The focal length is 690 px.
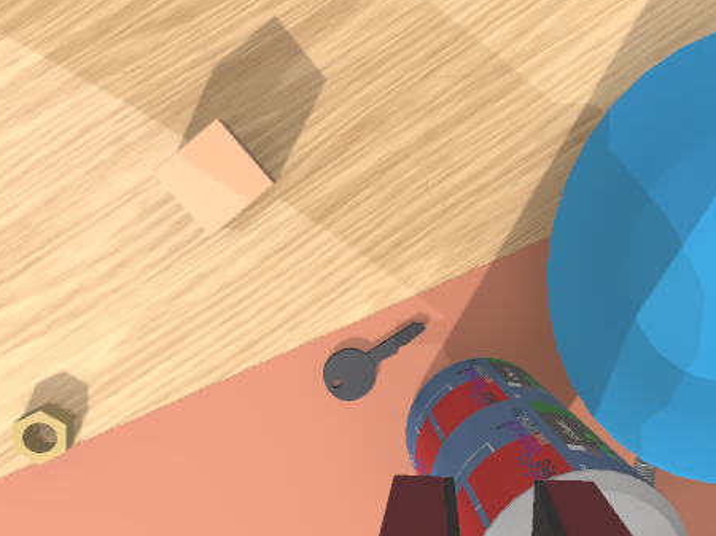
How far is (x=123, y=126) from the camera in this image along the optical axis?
0.894ft

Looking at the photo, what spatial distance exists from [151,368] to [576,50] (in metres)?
0.219

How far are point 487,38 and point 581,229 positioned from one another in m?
0.087

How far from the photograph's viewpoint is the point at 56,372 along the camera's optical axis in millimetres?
284

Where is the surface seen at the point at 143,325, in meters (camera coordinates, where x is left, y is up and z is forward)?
(0.086, -0.023, 0.284)

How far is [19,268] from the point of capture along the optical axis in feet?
0.910

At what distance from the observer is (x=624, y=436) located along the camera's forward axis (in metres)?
0.287

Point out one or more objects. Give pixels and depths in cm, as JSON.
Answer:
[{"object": "can", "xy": [495, 476], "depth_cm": 19.7}, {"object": "nut", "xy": [35, 446], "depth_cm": 28.2}, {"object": "cube", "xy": [214, 175], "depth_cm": 24.9}, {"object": "key", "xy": [363, 365], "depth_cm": 29.0}]

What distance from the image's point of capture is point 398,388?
0.297 meters

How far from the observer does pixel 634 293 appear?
0.295m

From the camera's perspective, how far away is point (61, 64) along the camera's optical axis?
10.54 inches

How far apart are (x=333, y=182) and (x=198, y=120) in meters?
0.057

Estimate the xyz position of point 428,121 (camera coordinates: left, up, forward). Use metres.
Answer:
(-0.030, 0.060, 0.282)

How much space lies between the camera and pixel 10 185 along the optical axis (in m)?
0.273
